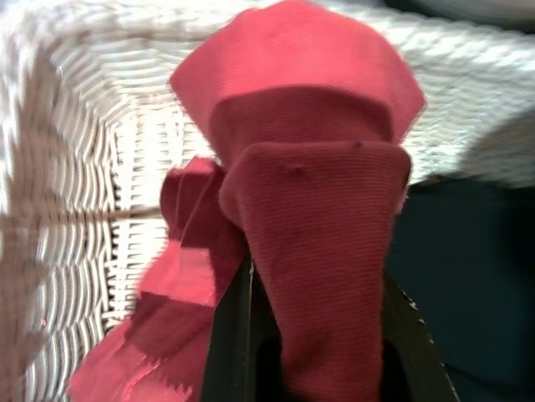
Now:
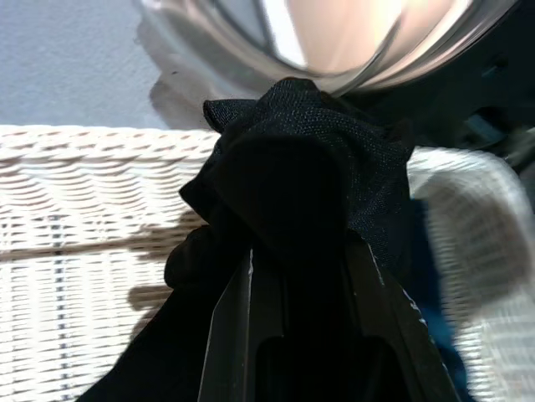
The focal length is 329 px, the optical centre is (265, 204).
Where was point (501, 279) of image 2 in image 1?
out of view
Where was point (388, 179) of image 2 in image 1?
on the gripper
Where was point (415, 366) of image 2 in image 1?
on the gripper
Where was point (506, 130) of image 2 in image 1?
out of view
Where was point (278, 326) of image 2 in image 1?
on the gripper
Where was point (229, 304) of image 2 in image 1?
on the gripper
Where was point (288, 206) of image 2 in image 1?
moved
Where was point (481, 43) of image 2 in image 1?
out of view
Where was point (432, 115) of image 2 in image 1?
out of view
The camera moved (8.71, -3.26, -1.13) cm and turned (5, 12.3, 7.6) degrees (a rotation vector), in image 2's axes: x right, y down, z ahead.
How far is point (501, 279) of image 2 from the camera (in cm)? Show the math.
In image 1: out of view, so can't triangulate
Depth by eye ≈ 26.4 cm
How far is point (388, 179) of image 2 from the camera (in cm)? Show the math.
In image 1: it moves with the camera, so can't triangulate
Depth by eye ≈ 10.6 cm
